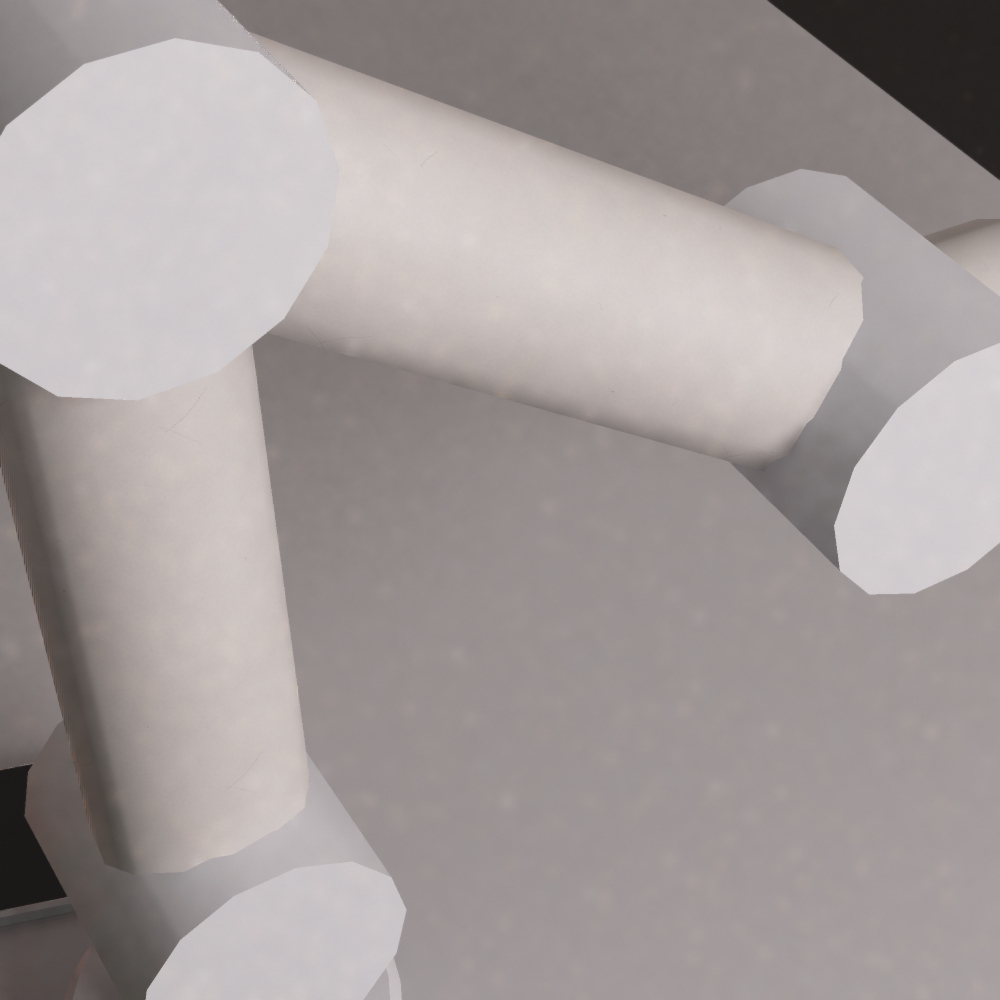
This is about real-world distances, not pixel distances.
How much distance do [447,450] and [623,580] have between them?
11.8 cm

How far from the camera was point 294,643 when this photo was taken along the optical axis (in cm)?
89.3

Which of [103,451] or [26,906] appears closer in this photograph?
[103,451]

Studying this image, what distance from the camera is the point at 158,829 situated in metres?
0.605

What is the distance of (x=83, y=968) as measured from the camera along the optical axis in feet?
2.388

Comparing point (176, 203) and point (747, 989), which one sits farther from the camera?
point (747, 989)

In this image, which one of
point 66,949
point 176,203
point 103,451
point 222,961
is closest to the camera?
point 176,203

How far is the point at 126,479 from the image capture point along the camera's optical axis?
0.513m

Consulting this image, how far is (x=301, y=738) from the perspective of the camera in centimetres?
63.2

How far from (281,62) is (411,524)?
475 mm

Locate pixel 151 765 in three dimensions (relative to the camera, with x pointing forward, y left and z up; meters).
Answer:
(0.585, 0.097, -0.074)

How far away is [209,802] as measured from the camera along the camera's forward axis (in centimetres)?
59.9

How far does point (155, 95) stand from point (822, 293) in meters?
0.213

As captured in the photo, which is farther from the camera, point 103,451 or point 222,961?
point 222,961

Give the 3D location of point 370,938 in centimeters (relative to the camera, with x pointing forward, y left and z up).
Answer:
(65.3, 4.0, -13.6)

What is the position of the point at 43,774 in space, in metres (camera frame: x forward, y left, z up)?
(0.666, 0.144, -0.087)

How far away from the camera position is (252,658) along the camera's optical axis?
0.574m

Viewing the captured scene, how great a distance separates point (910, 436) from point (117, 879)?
0.267 meters

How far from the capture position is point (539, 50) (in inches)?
49.69

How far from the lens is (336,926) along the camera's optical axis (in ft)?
2.100

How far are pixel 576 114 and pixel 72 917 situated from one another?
601 mm

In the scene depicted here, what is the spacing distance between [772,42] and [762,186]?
26.69 inches

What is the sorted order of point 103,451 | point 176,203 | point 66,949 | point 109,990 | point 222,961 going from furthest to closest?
point 66,949, point 109,990, point 222,961, point 103,451, point 176,203
